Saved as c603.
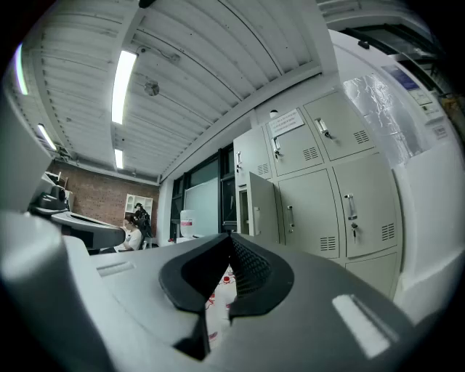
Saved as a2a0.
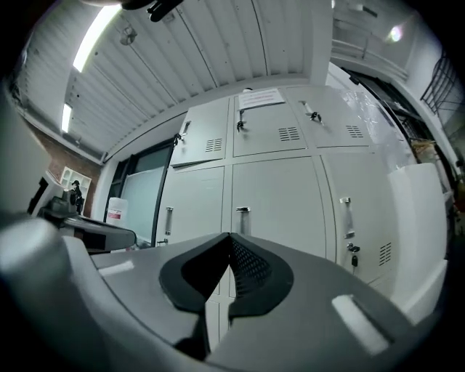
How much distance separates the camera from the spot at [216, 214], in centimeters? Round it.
33 centimeters
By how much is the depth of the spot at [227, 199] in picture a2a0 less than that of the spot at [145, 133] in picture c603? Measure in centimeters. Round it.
163 centimeters
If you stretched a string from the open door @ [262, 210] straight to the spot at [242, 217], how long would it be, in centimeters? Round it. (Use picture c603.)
31 centimeters
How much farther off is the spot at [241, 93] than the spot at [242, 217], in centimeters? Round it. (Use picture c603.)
69 centimeters
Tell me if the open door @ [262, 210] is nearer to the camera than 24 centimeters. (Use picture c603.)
no
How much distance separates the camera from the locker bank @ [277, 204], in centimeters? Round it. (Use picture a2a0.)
29 centimeters
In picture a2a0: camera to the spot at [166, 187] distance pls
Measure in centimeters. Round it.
44 centimeters
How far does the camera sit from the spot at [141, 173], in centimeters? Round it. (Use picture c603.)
374 centimeters
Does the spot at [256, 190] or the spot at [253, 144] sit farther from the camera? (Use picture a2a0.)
the spot at [253, 144]
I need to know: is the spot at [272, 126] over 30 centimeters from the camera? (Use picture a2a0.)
yes
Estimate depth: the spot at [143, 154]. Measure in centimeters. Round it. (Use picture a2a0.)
224 centimeters
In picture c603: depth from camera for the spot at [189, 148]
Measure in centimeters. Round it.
260 centimeters
